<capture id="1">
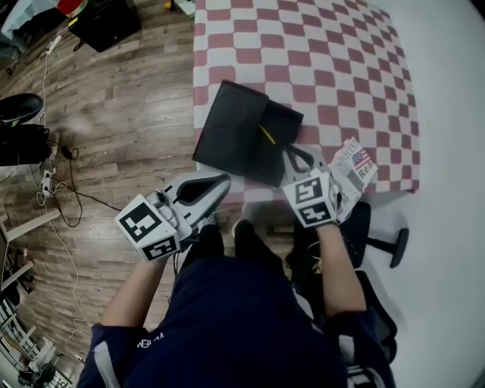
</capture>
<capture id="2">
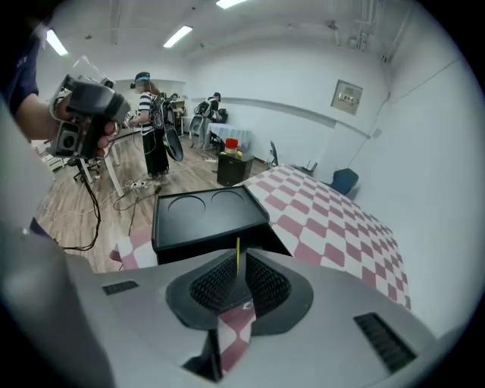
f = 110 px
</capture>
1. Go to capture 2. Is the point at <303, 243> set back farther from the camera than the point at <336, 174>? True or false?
False
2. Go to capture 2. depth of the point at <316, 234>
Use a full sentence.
The point at <316, 234> lies at roughly 0.34 m from the camera.
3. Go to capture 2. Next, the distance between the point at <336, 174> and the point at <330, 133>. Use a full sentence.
A straight line from the point at <336, 174> to the point at <330, 133> would be 0.83 m long.
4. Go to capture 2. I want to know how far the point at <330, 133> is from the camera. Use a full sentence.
From where the picture was taken, the point at <330, 133> is about 1.68 m away.
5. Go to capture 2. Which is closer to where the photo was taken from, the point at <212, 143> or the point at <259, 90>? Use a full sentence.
Between the point at <212, 143> and the point at <259, 90>, the one closer to the camera is the point at <259, 90>.
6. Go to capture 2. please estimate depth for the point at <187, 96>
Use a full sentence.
The point at <187, 96> lies at roughly 3.52 m from the camera.
